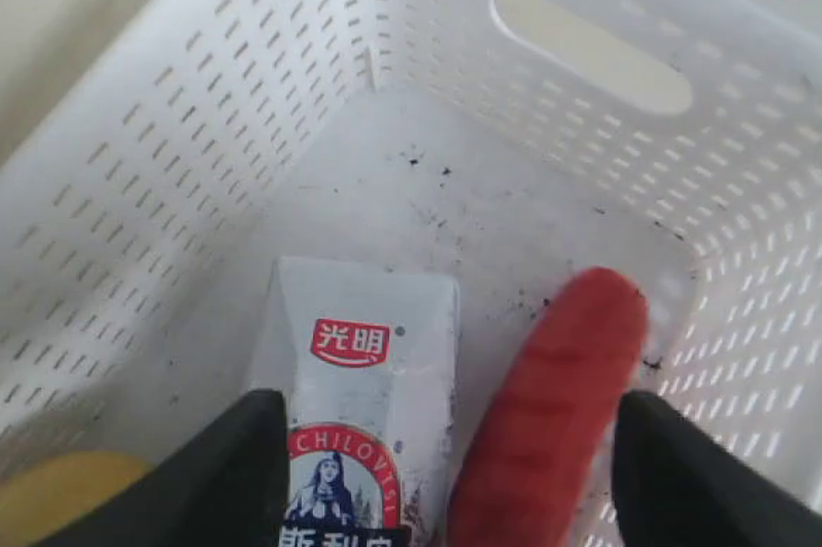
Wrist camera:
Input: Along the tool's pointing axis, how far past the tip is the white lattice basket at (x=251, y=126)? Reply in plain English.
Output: That'd be 82 mm.
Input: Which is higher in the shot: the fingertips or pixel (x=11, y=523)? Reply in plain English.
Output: In the shot, the fingertips appear higher than pixel (x=11, y=523).
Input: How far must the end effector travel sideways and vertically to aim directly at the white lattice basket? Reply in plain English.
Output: Move 52 mm to the left and 39 mm up to align with the white lattice basket.
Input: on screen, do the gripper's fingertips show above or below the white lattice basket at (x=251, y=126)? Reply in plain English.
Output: The gripper's fingertips appear below the white lattice basket at (x=251, y=126) in the photo.
